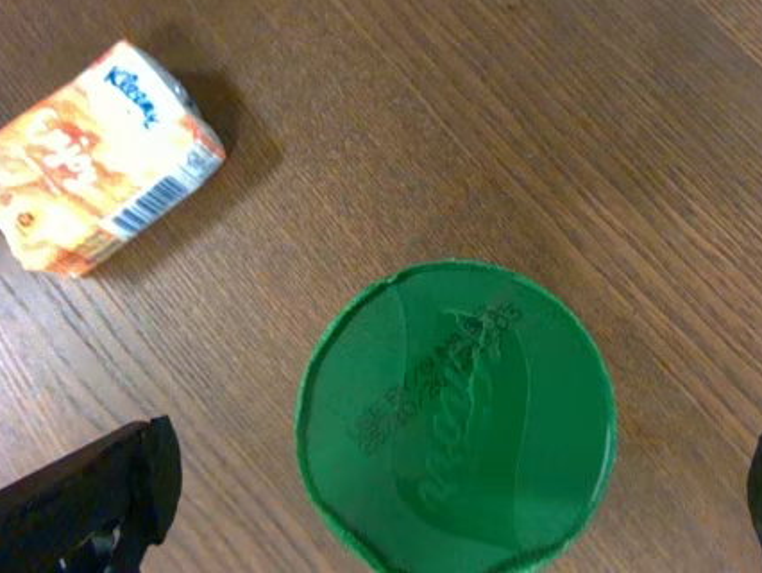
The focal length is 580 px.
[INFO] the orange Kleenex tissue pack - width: 3.0 inches
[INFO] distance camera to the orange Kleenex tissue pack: 7.9 inches
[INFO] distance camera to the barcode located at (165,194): 8.2 inches
